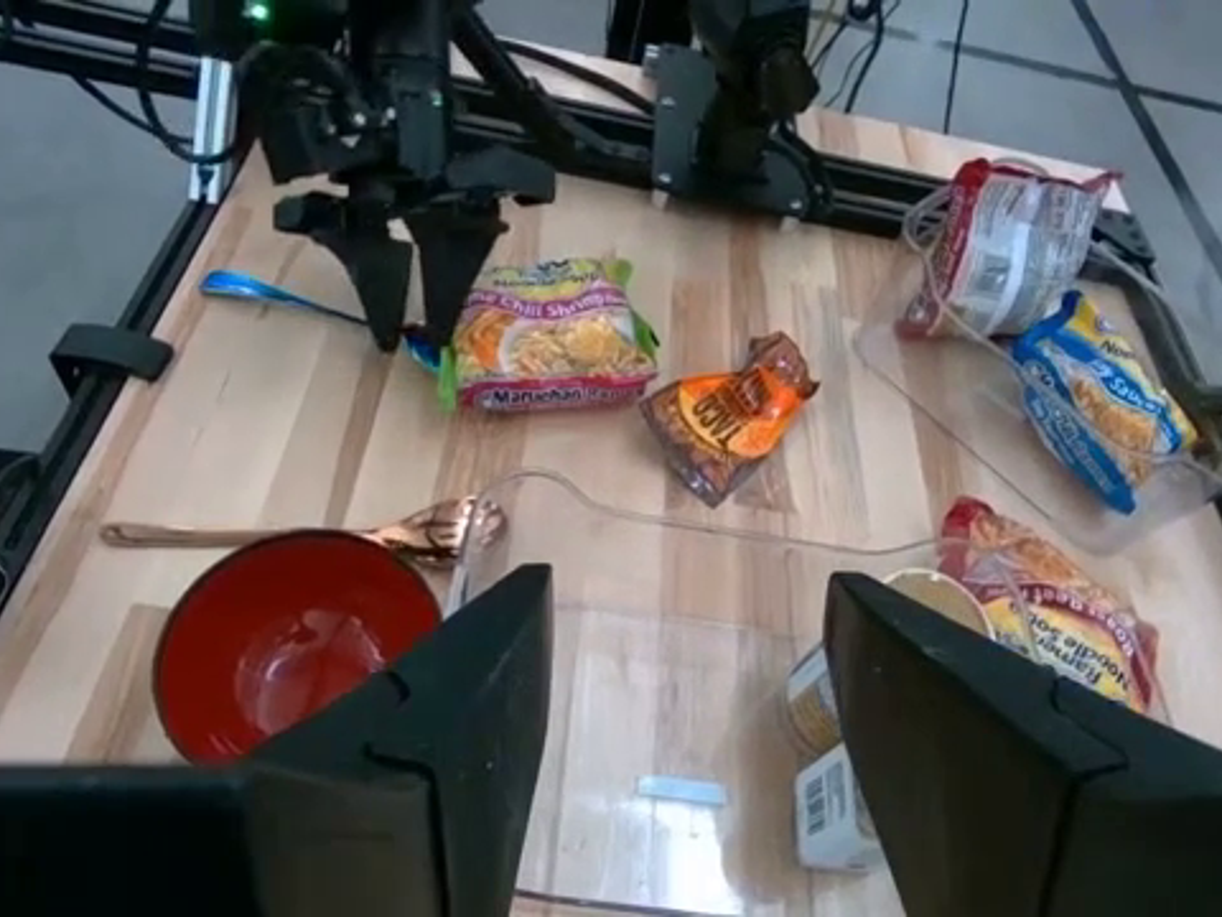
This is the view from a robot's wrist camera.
[request] Given a 280 millimetres finger opening, is the ramen packet at column 551, row 334 too wide? Return a boolean.
[reply] False
[request] In the camera image, is the ramen packet at column 551, row 334 up or down from the spoon at column 426, row 536?
[reply] up
